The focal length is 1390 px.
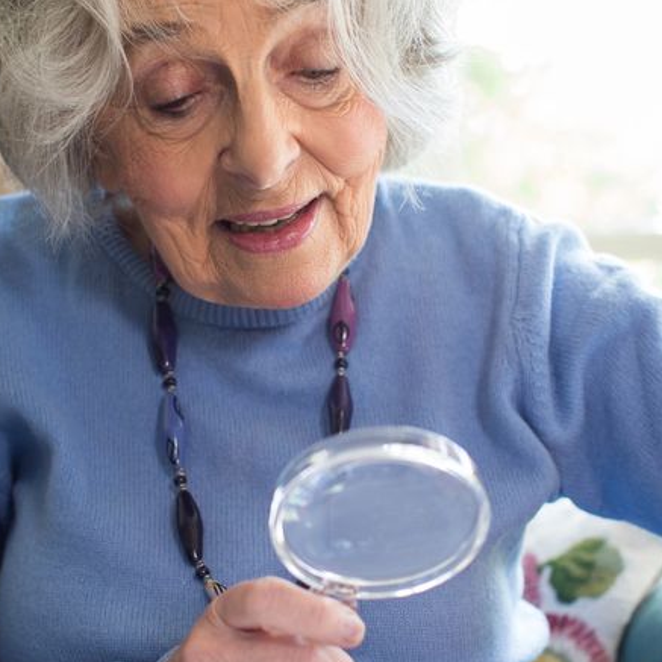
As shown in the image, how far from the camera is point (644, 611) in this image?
67.3 inches

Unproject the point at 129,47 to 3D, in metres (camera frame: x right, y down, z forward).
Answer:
(-0.18, -0.26, 1.27)

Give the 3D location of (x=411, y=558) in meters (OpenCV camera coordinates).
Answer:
(0.06, 0.16, 0.99)

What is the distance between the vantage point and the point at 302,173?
1.29 metres

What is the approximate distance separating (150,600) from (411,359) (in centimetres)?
35

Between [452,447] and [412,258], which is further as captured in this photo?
[412,258]

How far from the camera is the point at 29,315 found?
1.47 metres

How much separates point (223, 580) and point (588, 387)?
1.34 ft

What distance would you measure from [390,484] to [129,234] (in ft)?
2.13

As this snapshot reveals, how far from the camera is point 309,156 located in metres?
1.30

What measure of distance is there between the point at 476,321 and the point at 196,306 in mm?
287

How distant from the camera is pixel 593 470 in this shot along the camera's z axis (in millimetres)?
1393

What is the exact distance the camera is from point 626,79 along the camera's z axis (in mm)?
2905

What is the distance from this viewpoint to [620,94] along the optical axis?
292cm

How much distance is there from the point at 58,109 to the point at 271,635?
60 cm

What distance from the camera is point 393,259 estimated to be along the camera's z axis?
4.84ft

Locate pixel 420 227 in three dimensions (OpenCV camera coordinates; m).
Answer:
(0.10, -0.11, 1.51)

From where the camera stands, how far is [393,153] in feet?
4.92

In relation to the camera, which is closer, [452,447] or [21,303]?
[452,447]

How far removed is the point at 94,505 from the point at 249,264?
0.29 meters
